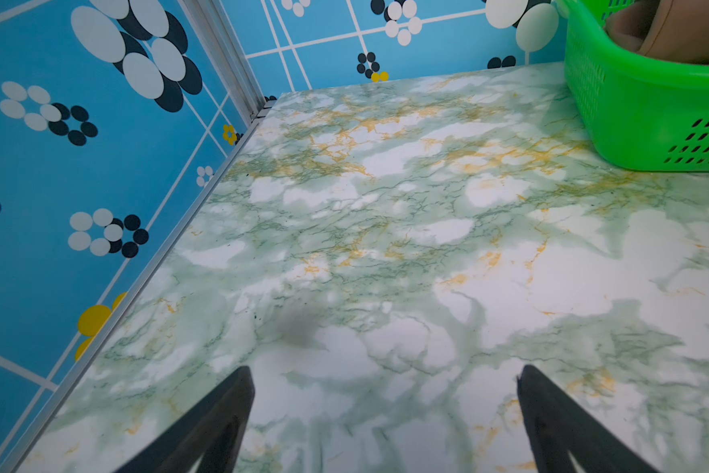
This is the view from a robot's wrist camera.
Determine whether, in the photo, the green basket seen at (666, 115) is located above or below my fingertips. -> In the photo, the green basket seen at (666, 115) is above the fingertips.
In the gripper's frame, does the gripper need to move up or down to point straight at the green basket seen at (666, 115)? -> The gripper should go up.
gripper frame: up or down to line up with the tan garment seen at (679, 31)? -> It's up in the gripper's frame.
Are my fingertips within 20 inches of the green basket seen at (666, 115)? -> yes
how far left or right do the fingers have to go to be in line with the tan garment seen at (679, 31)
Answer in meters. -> Looks like 0.240 meters right.
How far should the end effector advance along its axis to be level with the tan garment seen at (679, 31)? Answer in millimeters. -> That'd be 196 millimeters.
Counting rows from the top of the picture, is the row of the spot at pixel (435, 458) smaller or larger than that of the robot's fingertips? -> The row number is larger for the spot at pixel (435, 458).
